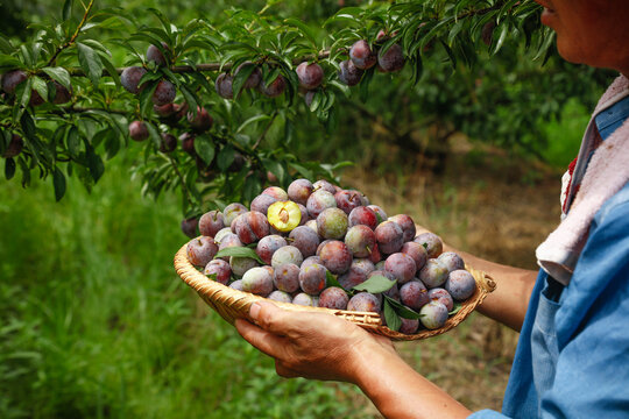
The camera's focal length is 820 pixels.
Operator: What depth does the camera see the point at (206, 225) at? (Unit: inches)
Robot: 43.4
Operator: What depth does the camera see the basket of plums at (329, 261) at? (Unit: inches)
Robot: 38.6
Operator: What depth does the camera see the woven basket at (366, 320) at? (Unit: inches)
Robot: 36.1
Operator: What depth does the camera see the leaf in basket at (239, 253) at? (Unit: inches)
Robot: 38.9
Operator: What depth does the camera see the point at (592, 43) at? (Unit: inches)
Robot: 31.1
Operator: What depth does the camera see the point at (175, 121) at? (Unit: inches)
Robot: 48.2
